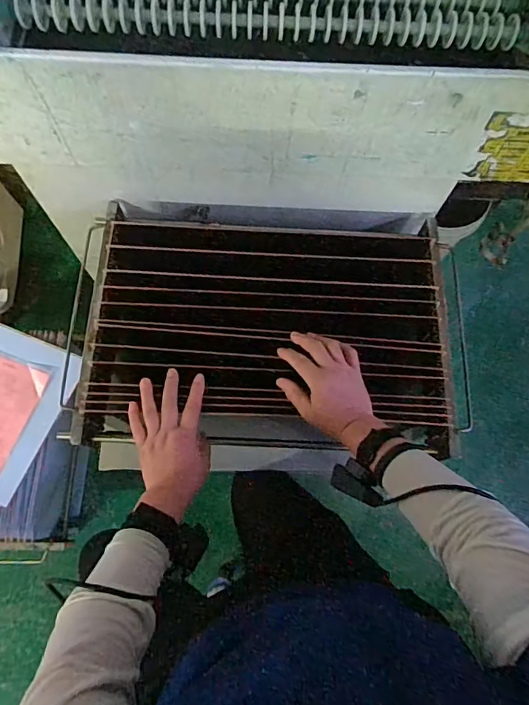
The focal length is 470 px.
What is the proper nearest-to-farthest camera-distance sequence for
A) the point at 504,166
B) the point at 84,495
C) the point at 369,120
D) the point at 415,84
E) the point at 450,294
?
the point at 415,84 → the point at 369,120 → the point at 504,166 → the point at 450,294 → the point at 84,495

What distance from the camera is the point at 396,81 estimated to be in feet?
1.997

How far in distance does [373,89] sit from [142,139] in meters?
0.341

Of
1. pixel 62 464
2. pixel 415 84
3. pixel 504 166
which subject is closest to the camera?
pixel 415 84

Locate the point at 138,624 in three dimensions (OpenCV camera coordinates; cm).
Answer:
(-12.6, 27.3, 46.7)

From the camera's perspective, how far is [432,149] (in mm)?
735

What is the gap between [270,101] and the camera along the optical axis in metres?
0.636

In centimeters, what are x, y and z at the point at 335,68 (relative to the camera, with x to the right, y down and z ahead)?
(9.2, -36.5, 59.8)

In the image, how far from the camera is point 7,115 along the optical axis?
0.674m

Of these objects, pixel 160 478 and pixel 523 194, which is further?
pixel 523 194

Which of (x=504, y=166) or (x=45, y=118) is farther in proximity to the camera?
(x=504, y=166)

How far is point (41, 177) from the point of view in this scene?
80.8cm

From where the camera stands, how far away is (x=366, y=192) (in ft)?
2.785

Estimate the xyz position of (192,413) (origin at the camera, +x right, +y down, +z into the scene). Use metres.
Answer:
(-0.105, 0.089, 0.675)

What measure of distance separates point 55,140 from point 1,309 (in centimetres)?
102.6

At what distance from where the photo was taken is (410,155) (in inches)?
29.47

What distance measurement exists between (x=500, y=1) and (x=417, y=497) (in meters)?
0.689

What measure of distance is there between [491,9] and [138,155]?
549mm

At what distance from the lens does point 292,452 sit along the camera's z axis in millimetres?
906

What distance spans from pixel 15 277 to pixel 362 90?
1432 millimetres

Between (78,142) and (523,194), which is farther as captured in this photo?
(523,194)

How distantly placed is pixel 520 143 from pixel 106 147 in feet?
2.138

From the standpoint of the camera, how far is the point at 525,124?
69.1 centimetres
